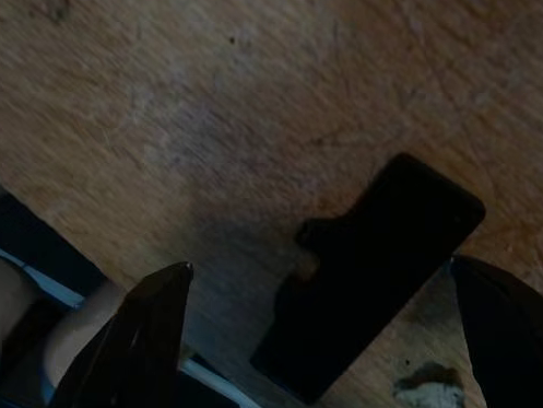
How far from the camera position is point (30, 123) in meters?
0.135

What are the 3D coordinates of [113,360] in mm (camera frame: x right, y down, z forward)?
(-25, 25, 70)

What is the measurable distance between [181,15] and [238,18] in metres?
0.015

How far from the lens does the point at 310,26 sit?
0.105m

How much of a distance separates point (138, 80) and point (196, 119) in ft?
0.063

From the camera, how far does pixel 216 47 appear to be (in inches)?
4.45

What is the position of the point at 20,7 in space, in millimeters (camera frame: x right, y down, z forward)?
(-69, -54, 124)

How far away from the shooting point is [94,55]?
123 mm

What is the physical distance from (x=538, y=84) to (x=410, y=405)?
0.302 feet

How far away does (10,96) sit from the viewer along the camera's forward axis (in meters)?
0.134

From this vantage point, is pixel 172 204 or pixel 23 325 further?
pixel 23 325

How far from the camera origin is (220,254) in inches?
5.18

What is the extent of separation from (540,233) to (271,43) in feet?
0.264

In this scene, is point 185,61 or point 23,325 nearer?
point 185,61

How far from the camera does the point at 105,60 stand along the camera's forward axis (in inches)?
4.83

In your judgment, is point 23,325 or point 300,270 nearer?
point 300,270

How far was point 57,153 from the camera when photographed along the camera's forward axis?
13.6 centimetres

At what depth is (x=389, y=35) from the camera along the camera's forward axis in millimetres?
101

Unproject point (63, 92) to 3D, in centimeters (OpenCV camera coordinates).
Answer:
(-5.9, -3.2, 12.9)

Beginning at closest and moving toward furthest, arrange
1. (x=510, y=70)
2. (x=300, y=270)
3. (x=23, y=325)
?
(x=510, y=70) → (x=300, y=270) → (x=23, y=325)

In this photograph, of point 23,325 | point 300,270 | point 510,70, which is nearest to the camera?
point 510,70

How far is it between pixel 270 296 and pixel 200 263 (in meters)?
0.024

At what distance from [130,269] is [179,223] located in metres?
0.025
